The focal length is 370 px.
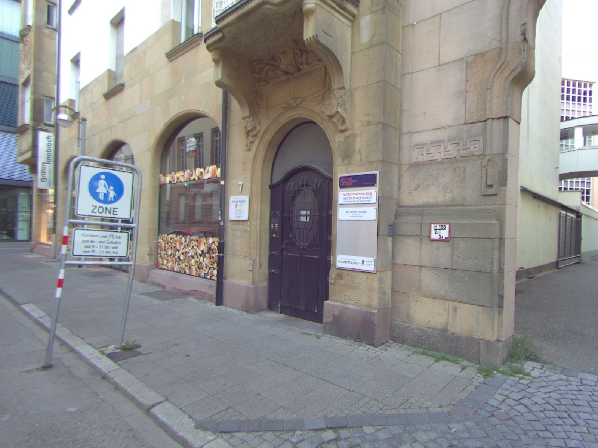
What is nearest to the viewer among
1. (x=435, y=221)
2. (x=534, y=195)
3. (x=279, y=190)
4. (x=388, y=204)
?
(x=435, y=221)

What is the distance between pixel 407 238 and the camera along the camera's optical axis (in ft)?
14.7

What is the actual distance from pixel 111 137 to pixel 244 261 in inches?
283

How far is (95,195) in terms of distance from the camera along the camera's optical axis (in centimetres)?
457

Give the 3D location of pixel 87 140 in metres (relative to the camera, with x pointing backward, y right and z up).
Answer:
(-12.56, -6.89, 2.61)

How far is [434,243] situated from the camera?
4214 millimetres

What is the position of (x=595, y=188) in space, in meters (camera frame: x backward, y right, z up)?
(-30.82, 26.13, 3.01)

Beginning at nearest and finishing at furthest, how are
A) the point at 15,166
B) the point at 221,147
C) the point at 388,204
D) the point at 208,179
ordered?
the point at 388,204 → the point at 221,147 → the point at 208,179 → the point at 15,166

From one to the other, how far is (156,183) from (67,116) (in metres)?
5.12

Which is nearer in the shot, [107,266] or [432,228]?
[432,228]

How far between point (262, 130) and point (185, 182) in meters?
4.64

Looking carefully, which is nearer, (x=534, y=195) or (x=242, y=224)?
(x=242, y=224)

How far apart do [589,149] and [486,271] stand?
62.9ft

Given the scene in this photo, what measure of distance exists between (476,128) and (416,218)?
1171 mm

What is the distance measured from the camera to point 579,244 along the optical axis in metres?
18.3

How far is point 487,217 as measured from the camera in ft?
12.4

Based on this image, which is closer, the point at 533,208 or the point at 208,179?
the point at 208,179

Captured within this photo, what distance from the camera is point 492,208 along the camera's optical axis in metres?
3.83

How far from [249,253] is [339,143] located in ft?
8.14

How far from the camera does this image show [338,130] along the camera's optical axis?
490 centimetres

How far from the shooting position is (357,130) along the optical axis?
185 inches

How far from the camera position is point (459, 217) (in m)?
4.02

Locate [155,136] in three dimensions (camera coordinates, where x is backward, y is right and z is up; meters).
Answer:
(-8.97, -3.38, 1.98)
